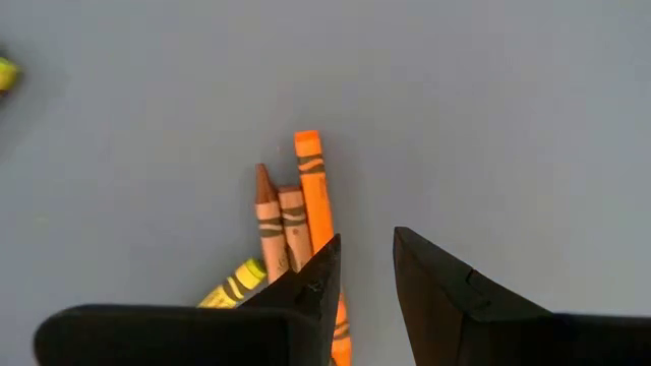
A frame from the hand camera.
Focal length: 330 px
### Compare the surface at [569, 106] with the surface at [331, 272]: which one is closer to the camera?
the surface at [331, 272]

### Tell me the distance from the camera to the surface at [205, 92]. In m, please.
0.111 m

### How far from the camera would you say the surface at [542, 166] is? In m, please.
0.131 m

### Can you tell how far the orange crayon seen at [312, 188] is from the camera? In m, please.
0.111 m

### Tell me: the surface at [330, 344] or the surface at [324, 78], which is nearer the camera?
the surface at [330, 344]

